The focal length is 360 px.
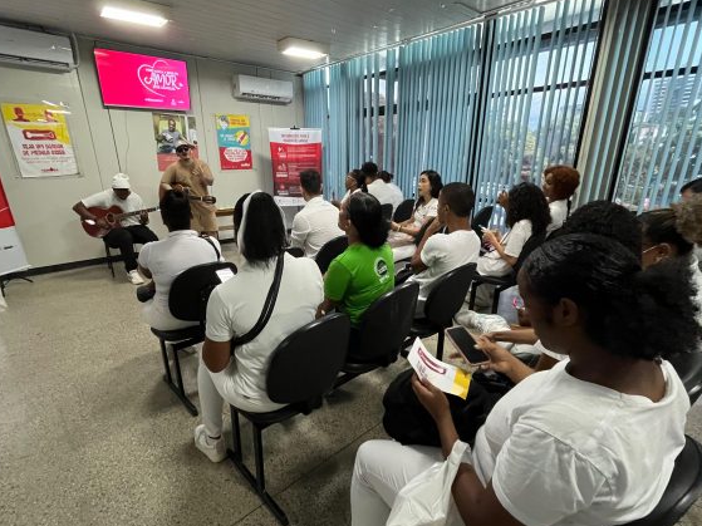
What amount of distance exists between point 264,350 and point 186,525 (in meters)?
0.82

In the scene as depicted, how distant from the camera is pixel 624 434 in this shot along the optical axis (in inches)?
23.5

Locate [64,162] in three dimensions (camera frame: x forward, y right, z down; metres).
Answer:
(4.46, -3.59, -1.25)

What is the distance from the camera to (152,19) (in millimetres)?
3680

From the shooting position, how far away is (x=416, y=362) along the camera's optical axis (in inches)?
41.0

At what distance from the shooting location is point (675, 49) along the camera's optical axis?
2.98 metres

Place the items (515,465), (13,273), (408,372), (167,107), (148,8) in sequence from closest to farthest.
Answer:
(515,465)
(408,372)
(148,8)
(13,273)
(167,107)

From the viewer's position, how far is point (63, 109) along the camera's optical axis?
4.37 metres

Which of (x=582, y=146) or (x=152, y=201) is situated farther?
(x=152, y=201)

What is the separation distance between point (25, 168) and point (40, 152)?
0.84 ft

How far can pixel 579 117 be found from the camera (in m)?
3.57

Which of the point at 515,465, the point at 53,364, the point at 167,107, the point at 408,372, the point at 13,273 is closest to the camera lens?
the point at 515,465

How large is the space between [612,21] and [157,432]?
15.2 ft

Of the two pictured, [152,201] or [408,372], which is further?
[152,201]

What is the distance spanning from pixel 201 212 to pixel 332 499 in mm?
4464

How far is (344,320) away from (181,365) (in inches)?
69.8

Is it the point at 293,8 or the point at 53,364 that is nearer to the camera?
the point at 53,364

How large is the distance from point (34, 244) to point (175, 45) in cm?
311

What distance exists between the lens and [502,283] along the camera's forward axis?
2765 millimetres

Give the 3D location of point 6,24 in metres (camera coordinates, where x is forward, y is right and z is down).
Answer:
(3.80, -3.63, -2.50)

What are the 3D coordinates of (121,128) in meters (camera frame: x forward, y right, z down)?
(4.81, -3.09, -1.79)

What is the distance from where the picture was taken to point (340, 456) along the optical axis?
1.75 metres

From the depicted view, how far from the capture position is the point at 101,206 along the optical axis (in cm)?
439
